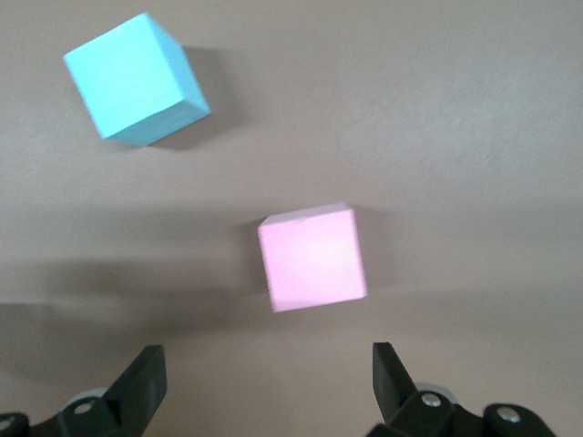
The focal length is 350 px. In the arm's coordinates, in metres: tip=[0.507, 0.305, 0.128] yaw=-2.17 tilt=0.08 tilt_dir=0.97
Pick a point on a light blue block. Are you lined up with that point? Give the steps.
Light blue block: pixel (138, 79)
Spot straight below the gripper: (284, 299)
Offset right in the picture ≈ -0.089 m
Offset up in the picture ≈ 0.140 m
Picture right, in the arm's axes = (cos(yaw), sin(yaw)) = (cos(-2.17), sin(-2.17)) = (-0.564, -0.826)
Picture up, in the arm's axes = (-sin(yaw), cos(yaw)) = (0.826, -0.564)
Move = offset right × picture right + offset up × picture up = -0.089 × (-0.564, -0.826) + 0.140 × (0.826, -0.564) = (0.166, -0.005) m
New position = tip + move = (0.507, 0.305) + (0.166, -0.005) = (0.673, 0.300) m
Distance to move = √(0.166² + (-0.005)²) = 0.166 m
Lined up (within 0.02 m)? 0.166 ≥ 0.02, so no
